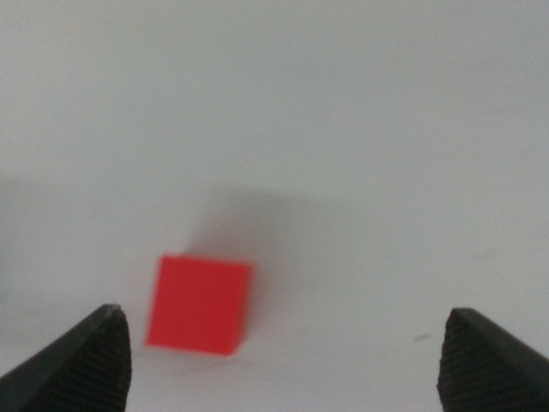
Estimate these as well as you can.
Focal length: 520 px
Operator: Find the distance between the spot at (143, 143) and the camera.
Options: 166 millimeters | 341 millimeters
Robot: 341 millimeters
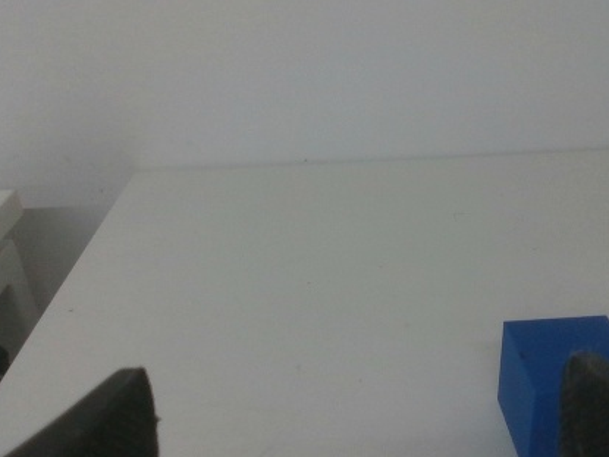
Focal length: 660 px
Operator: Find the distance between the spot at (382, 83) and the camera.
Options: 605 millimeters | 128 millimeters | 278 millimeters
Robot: 605 millimeters
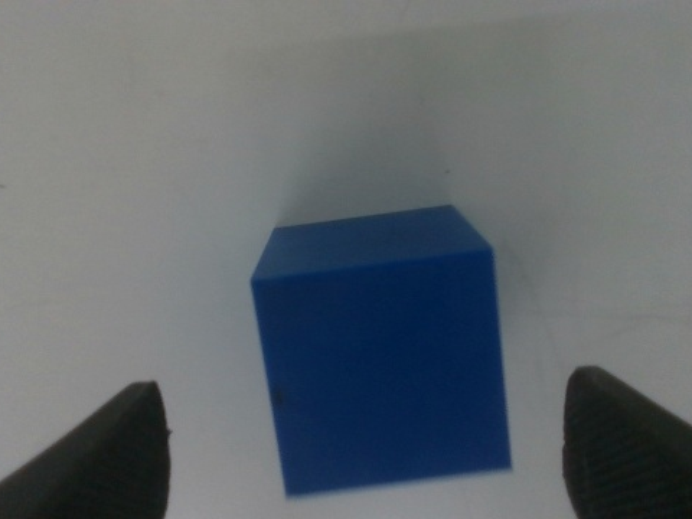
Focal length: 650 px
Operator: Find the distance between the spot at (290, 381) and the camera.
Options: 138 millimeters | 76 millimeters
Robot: 138 millimeters
